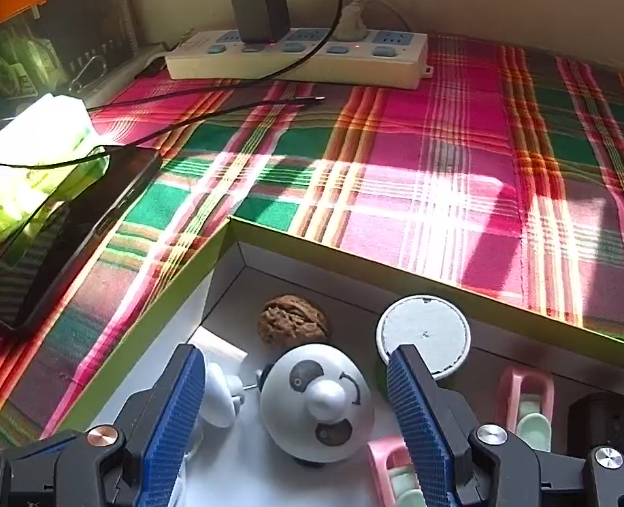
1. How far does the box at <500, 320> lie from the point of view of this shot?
Approximately 14.8 cm
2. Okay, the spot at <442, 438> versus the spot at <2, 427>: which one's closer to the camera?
The spot at <442, 438>
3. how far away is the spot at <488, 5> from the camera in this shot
Approximately 35.4 cm
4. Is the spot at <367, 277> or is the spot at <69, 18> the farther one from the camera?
The spot at <69, 18>
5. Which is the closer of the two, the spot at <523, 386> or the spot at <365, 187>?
The spot at <523, 386>
